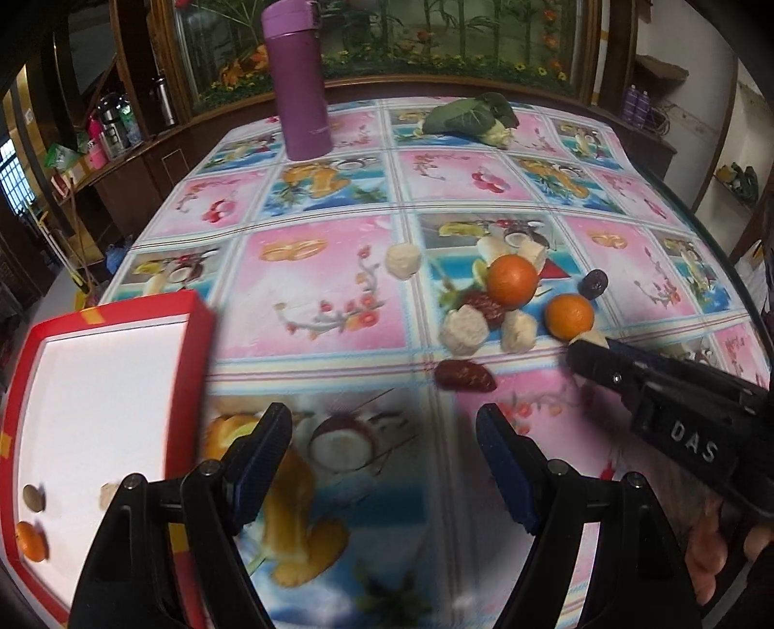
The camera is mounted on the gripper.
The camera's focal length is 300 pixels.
how wide is the dark brown date at <453, 374>, more than 30 millimeters? No
Say how far the dark brown date at <453, 374> is from the tall purple flask at <302, 86>. Give it in mm. Digits only. 339
How far back from the lens is the dark brown date at <453, 374> (mm)? Digits only. 140
Need depth of the tall purple flask at <302, 86> from the camera. Give it in mm. Digits only. 247
